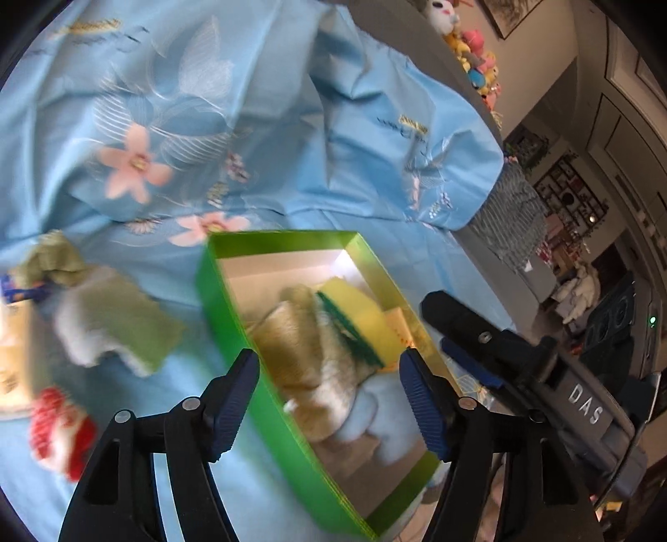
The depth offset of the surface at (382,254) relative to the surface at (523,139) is -89.2 inches.
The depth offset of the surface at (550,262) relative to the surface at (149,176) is 34.2 inches.
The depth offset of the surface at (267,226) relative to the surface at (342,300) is 4.6 inches.
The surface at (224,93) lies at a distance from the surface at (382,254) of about 14.0 inches.
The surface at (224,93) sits 7.6 inches from the camera.
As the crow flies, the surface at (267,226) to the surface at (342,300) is 7.3 inches.
